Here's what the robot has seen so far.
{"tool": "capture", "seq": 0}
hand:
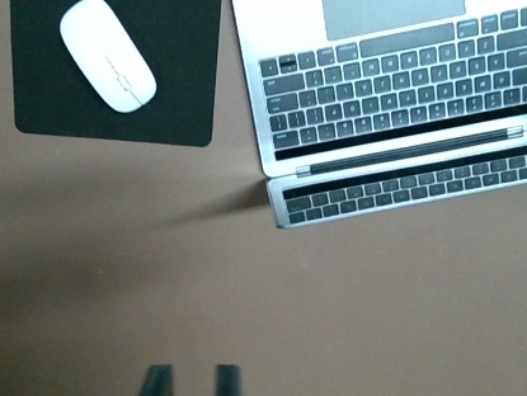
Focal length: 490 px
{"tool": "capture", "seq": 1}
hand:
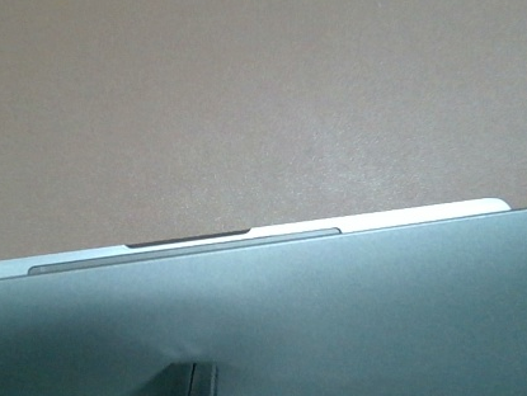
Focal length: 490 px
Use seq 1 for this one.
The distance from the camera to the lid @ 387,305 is 0.168 m.
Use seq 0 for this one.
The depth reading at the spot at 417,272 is 0.565 m.
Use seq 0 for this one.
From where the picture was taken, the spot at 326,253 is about 0.553 m away.
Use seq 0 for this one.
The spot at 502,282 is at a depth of 0.575 m.
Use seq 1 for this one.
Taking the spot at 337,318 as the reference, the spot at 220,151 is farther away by 0.059 m.
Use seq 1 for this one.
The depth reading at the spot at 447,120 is 0.249 m.
